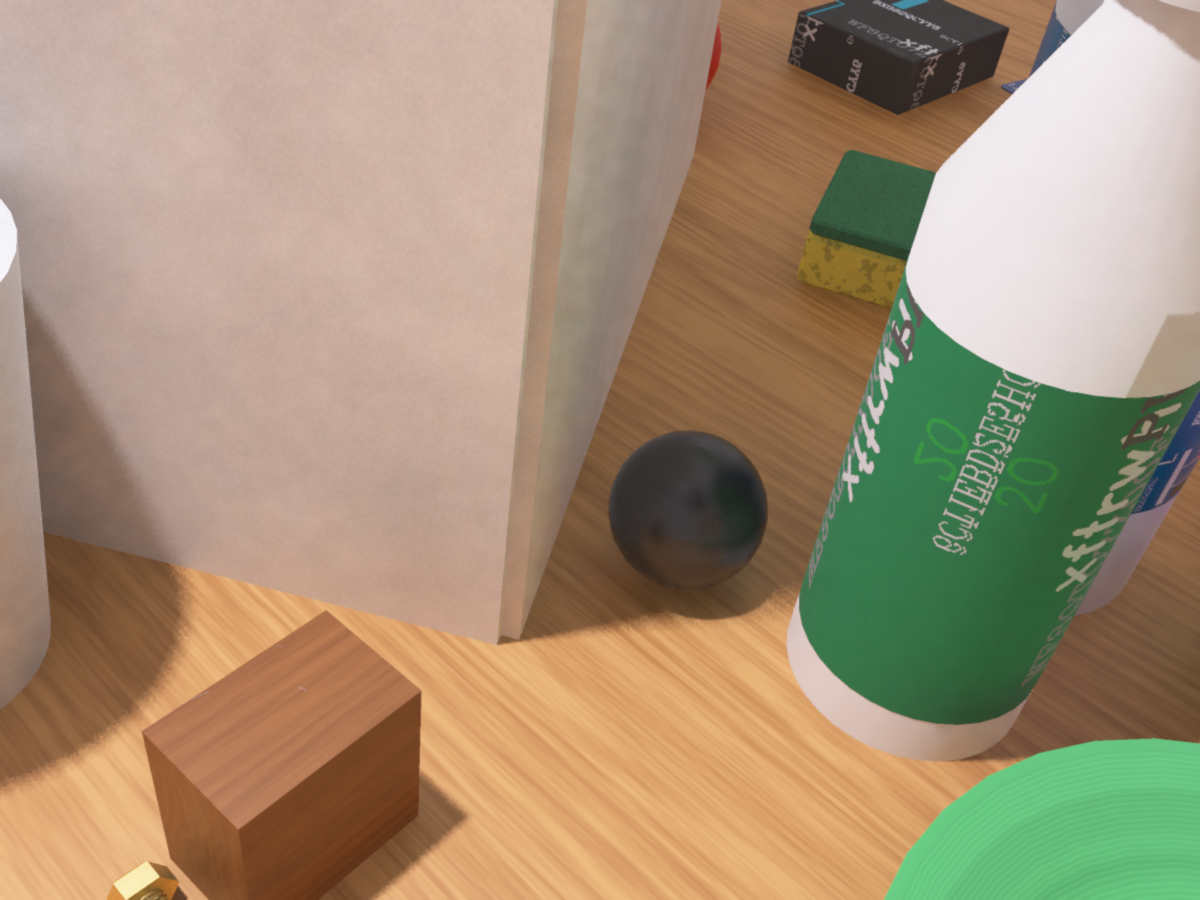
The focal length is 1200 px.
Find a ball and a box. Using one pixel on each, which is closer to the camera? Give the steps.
Ball: at (688, 510), depth ≈ 30.2 cm
Box: at (897, 49), depth ≈ 57.6 cm
Comparison: 30.2 < 57.6
Closer: ball
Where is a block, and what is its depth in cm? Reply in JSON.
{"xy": [288, 767], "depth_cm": 22.3}
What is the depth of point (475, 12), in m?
0.205
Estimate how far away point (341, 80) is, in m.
0.218
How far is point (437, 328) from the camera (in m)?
0.248
